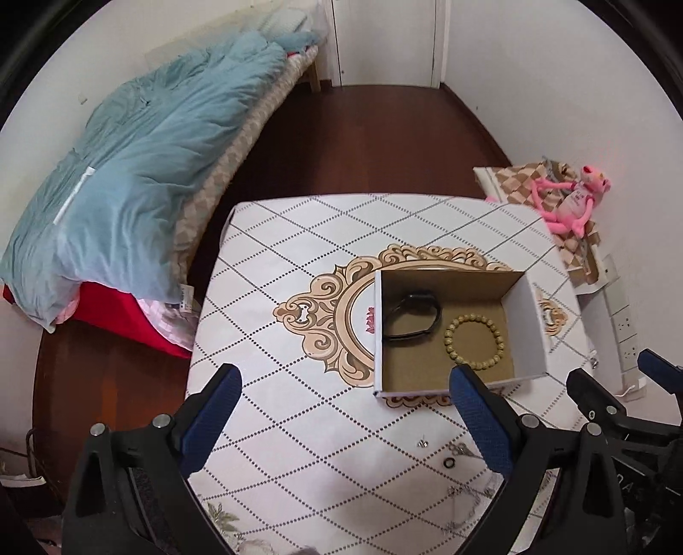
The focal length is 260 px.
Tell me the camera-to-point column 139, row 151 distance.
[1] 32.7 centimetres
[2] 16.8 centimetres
[1] 32.7 centimetres

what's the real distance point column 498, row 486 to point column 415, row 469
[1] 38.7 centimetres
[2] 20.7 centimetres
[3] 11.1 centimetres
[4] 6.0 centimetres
[3] 11.1 centimetres

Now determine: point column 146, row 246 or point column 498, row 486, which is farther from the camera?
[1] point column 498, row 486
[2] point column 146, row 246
[2] point column 146, row 246

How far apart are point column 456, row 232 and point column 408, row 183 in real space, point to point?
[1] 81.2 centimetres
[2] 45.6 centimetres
[1] 81.2 centimetres

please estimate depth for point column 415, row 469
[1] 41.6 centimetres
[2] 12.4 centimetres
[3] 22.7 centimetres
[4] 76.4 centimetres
[3] 22.7 centimetres

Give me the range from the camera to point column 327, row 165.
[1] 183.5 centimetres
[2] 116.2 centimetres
[2] 116.2 centimetres

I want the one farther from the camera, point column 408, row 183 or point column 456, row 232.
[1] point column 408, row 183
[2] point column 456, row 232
[1] point column 408, row 183

